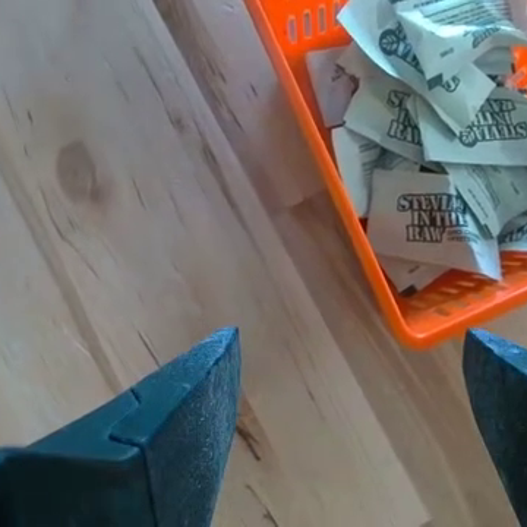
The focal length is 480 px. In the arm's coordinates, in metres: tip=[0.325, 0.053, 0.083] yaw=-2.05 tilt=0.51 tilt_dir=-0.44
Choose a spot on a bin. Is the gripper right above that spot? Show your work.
Bin: at (453, 316)
Spot straight below the gripper: (342, 343)
Gap right in the picture: about 0.034 m
Gap up in the picture: about 0.009 m
Picture right, in the arm's axes = (cos(yaw), sin(yaw)) = (cos(-2.05), sin(-2.05)) = (-0.461, -0.887)
Picture up, in the arm's axes = (-sin(yaw), cos(yaw)) = (0.887, -0.461)
Move = gap right * picture right + gap up * picture up = 0.034 * (-0.461, -0.887) + 0.009 * (0.887, -0.461) = (-0.008, -0.034) m
Goal = tip + move = (0.325, 0.053) + (-0.008, -0.034) = (0.317, 0.019) m
Length of the move = sqrt((-0.008)^2 + (-0.034)^2) = 0.035 m
Lined up (within 0.02 m)? 0.035 >= 0.02, so no
